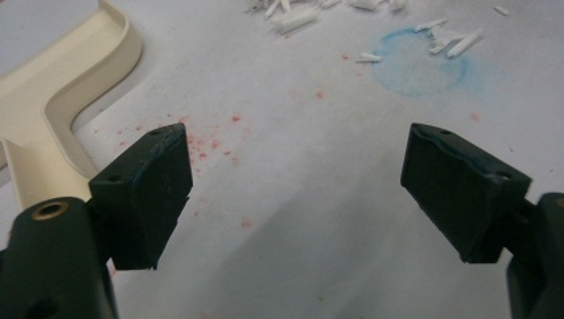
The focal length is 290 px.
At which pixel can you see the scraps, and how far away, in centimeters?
(293,16), 17.9 centimeters

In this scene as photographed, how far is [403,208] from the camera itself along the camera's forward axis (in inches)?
4.46

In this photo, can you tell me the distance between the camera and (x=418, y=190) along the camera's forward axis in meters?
0.092

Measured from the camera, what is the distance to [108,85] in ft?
0.606

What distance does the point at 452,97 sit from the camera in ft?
0.437

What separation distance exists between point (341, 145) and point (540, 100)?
87 millimetres

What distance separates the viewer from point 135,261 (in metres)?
0.073

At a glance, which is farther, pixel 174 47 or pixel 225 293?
pixel 174 47

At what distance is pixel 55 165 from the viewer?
0.154 metres

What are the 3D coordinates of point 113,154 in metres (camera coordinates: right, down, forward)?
(-0.093, -0.003, 0.158)

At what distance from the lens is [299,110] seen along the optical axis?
147 millimetres

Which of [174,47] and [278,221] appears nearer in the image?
[278,221]

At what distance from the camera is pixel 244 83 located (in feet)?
0.543

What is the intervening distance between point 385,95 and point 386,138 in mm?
26

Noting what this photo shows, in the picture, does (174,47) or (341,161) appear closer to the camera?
(341,161)

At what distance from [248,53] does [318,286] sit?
0.138 m

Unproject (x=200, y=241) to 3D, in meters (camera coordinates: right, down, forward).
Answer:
(-0.035, 0.035, 0.123)

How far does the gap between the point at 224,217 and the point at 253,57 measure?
0.100 m
